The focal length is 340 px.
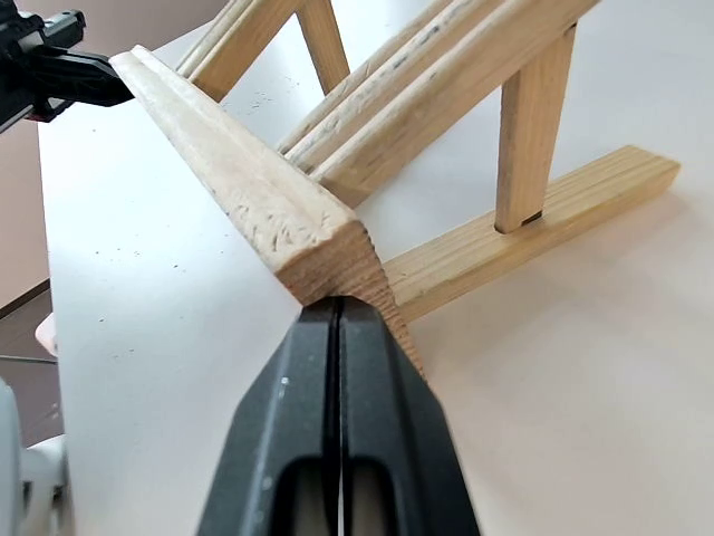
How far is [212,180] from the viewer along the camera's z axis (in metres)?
0.112

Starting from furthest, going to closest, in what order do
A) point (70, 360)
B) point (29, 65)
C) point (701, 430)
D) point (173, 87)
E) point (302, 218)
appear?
point (70, 360) → point (29, 65) → point (173, 87) → point (701, 430) → point (302, 218)

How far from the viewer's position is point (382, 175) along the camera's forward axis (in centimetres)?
10.7

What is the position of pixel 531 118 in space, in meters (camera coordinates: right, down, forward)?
(0.075, -0.068, 0.137)

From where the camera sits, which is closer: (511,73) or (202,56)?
(511,73)

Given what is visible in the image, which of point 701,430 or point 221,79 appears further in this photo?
point 221,79

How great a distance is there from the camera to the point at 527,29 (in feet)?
0.329

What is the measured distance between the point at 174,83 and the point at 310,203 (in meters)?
0.152

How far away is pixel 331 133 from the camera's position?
11.0cm

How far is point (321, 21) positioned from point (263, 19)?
0.143ft

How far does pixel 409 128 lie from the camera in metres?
0.101

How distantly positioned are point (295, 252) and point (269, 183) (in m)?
0.030

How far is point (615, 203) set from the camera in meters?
0.200

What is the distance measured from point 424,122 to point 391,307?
57 mm

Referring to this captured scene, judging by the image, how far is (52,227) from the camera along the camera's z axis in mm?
403

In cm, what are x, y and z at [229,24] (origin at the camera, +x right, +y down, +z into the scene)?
(-7.6, -17.1, 22.1)

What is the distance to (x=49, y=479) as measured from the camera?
214mm

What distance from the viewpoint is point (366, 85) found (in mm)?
112

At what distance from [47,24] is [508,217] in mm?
340

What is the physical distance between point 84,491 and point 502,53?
30.9cm

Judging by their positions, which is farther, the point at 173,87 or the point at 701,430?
the point at 173,87

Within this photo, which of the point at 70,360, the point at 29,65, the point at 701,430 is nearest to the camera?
the point at 701,430

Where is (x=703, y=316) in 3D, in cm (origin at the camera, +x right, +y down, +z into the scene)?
(17.8, 1.5, 16.8)
